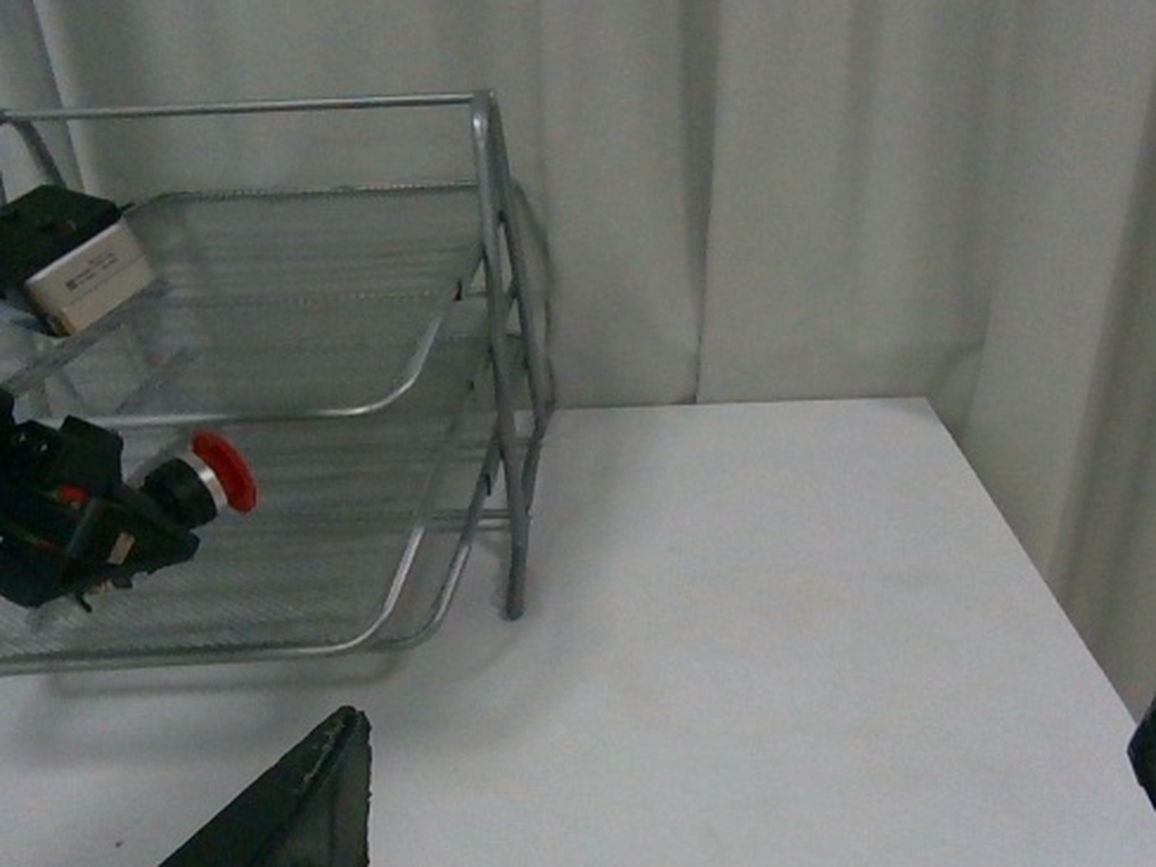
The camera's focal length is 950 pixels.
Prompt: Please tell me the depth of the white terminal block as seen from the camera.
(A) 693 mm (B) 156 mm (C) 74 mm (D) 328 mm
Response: D

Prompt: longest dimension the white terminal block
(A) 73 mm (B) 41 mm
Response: B

